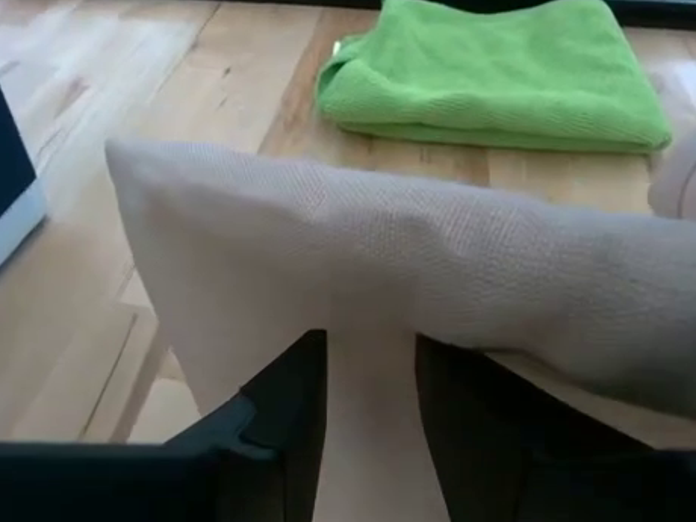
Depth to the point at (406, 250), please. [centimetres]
8.8
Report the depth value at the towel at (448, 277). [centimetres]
8.5
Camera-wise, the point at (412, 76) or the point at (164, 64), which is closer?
point at (412, 76)
